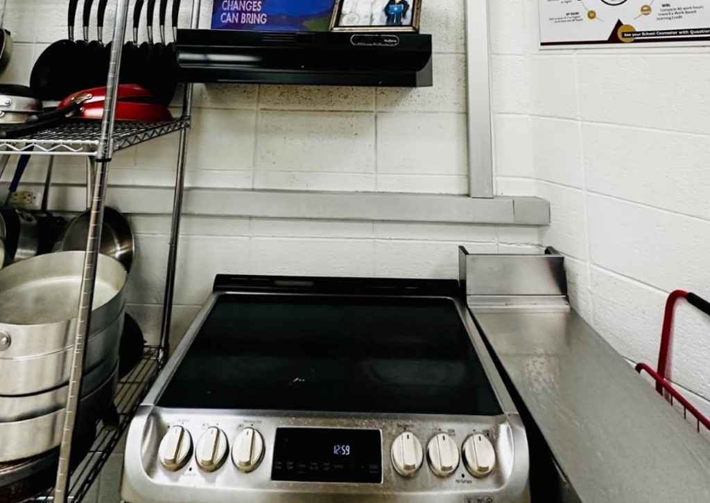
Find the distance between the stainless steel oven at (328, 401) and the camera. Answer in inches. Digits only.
40.1

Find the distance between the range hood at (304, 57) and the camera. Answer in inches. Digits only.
51.4

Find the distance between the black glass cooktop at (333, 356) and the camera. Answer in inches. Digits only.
47.0

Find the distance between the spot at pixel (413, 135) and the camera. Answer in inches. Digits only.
64.2

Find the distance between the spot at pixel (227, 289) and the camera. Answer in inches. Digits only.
59.3

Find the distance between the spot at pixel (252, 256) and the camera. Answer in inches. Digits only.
63.8

